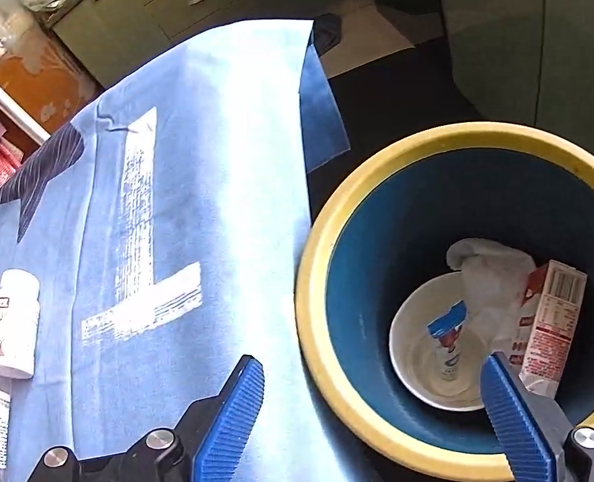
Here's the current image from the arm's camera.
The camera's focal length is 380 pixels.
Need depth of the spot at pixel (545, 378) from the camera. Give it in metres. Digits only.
0.218

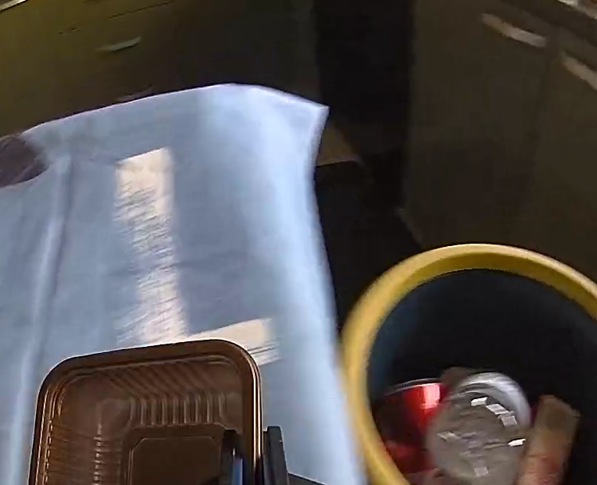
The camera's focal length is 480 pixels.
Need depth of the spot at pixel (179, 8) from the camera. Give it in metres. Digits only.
1.550

